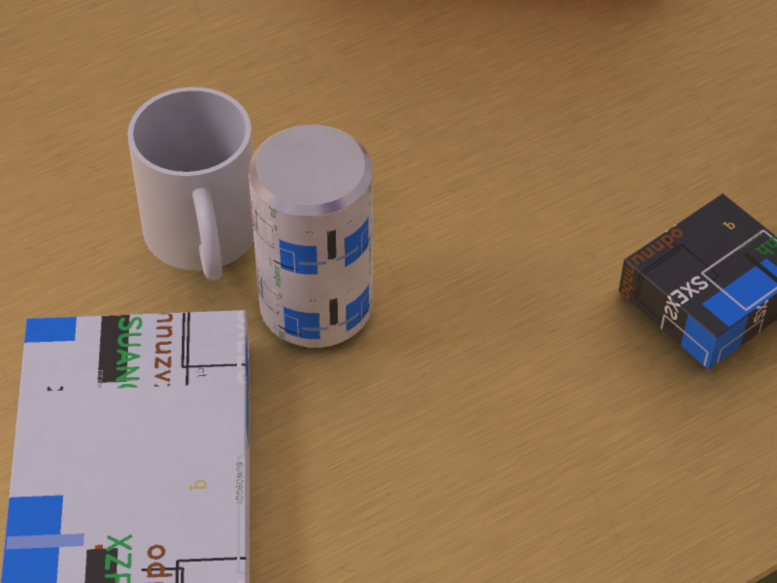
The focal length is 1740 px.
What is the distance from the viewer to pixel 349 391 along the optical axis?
38.73 inches

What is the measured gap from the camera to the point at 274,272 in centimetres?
95.7

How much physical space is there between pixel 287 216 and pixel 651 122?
309mm

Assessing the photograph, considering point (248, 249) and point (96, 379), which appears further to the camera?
point (248, 249)

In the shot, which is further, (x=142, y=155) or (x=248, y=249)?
(x=248, y=249)

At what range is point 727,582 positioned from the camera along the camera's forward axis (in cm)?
90.9

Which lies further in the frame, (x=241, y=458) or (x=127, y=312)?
(x=127, y=312)

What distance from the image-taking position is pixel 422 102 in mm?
1127

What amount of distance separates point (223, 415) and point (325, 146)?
0.505 feet

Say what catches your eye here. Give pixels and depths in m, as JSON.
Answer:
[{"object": "box", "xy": [707, 280], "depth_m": 0.996}]

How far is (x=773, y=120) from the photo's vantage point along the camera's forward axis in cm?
111.9

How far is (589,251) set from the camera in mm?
1049

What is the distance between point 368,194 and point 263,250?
68 millimetres

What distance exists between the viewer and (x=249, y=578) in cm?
90.0

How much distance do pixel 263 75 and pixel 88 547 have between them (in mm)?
383

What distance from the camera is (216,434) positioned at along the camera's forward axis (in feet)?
3.03

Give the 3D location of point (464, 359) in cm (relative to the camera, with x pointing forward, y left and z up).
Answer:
(99.8, -4.4, -3.9)

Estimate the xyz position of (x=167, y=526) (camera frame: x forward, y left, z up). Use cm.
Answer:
(88.9, 11.3, -12.0)
